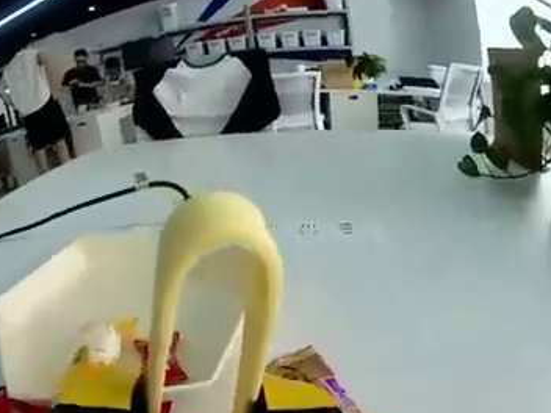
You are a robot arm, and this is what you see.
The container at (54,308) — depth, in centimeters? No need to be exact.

around 22 cm

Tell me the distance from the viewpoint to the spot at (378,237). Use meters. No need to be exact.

around 0.33 m

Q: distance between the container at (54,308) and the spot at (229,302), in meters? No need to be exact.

around 0.15 m

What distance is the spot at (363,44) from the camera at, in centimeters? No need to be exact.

around 410 cm

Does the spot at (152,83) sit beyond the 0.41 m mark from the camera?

yes

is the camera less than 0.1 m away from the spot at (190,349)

no

